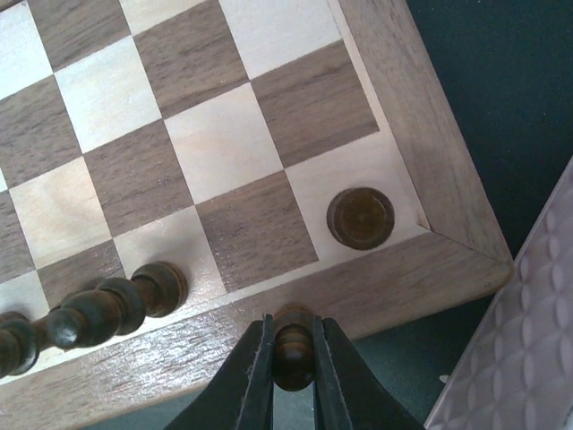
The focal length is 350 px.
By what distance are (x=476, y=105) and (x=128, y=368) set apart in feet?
0.489

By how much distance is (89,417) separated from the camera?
0.116 metres

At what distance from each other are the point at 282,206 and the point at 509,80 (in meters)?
0.092

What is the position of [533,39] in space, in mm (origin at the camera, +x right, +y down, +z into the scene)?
(87, -61, 120)

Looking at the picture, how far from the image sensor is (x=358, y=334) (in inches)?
4.10

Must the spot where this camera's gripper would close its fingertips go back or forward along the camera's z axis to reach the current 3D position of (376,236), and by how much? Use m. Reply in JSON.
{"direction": "back", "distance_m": 0.022}

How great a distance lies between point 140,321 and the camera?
0.285ft

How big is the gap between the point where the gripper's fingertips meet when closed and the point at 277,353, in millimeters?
13

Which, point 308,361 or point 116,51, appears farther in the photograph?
point 116,51

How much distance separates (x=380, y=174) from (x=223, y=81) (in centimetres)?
5.6

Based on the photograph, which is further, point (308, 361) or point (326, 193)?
point (326, 193)

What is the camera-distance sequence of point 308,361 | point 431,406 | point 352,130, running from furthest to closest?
point 431,406, point 352,130, point 308,361

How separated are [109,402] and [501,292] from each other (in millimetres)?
137

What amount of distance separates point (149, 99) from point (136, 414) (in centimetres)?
12.0

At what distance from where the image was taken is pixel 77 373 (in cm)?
11.7

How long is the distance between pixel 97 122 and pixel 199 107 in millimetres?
36

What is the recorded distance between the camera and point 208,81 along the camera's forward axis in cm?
11.0

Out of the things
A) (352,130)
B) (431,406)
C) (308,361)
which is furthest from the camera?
(431,406)

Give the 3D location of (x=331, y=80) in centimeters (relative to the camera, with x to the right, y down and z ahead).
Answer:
(1.5, -4.1, 10.5)

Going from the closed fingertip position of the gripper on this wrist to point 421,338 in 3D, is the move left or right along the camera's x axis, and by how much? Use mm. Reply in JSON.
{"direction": "right", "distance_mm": 47}

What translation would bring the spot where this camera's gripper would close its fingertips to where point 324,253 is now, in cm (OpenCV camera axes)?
(1.0, -2.2, 1.0)

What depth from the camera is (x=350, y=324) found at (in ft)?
0.342

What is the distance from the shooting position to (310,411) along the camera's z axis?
0.130 metres

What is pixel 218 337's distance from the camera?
0.361 feet

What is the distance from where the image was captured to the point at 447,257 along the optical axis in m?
0.100

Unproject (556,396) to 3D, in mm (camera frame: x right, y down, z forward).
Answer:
(61, 40, 77)

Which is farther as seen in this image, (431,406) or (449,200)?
(431,406)
